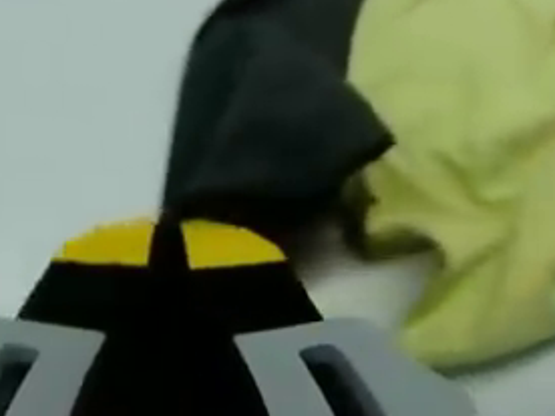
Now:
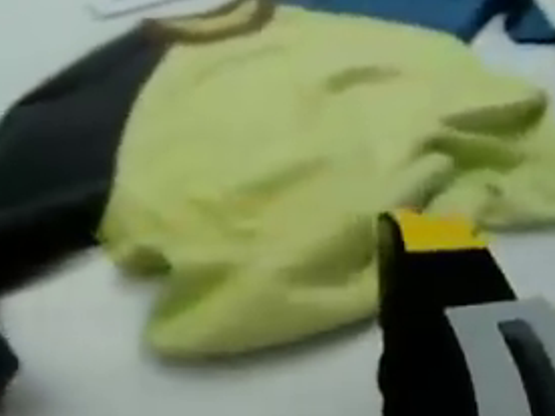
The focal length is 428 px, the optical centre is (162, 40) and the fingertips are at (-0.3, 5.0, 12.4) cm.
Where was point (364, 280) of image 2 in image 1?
out of view
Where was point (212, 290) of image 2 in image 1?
[471, 278]
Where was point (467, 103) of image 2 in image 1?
out of view
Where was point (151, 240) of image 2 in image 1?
[402, 208]
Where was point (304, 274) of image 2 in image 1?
out of view
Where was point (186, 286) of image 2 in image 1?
[450, 276]
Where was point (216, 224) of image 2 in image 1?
[464, 188]
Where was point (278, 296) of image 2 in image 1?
[543, 291]
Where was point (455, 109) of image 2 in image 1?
out of view
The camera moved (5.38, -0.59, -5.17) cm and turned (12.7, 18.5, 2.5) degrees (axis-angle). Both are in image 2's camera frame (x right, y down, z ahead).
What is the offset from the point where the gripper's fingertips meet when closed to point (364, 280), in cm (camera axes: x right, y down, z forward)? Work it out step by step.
In image 1: out of view, so can't triangulate
Estimated depth ≈ 15.8 cm
Right of the camera ≈ 9.3 cm
Down from the camera ≈ 11.0 cm
Offset = (right, down, depth) - fingertips = (9.3, 11.0, 15.8) - (-0.3, 5.0, 12.4) = (9.6, 6.0, 3.4) cm
Is that point where the fingertips would close? no
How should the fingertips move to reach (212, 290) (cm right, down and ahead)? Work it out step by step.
In image 1: (471, 278)
Lens distortion: too large to triangulate
Estimated depth ≈ 16.3 cm
Right of the camera ≈ 2.1 cm
Down from the camera ≈ 10.9 cm
Offset = (right, down, depth) - fingertips = (2.1, 10.9, 16.3) - (-0.3, 5.0, 12.4) = (2.4, 5.9, 3.9) cm
Is that point where the fingertips would close? no
